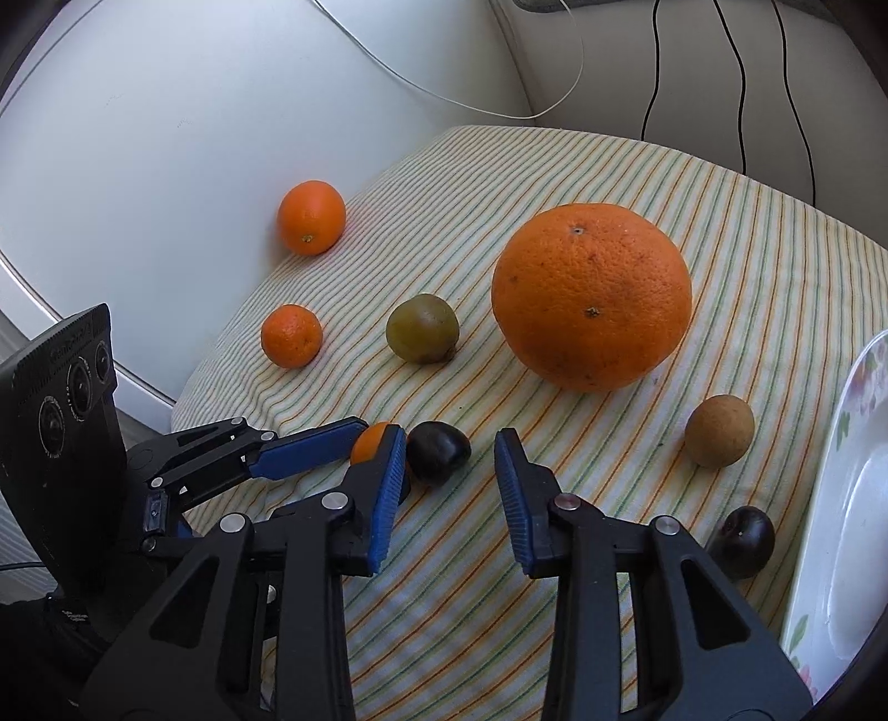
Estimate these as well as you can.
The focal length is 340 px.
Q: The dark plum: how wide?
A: 1 in.
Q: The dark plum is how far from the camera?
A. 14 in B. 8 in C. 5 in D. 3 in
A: C
